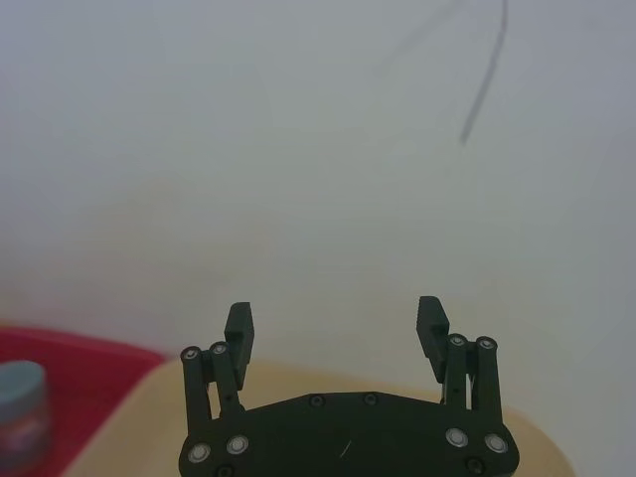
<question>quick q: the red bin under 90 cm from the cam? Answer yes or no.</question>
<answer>Yes</answer>
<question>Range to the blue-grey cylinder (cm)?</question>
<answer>29 cm</answer>
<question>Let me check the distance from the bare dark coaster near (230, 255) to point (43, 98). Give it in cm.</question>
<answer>I don't see any bare dark coaster in this image.</answer>
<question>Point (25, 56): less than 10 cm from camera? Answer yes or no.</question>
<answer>No</answer>
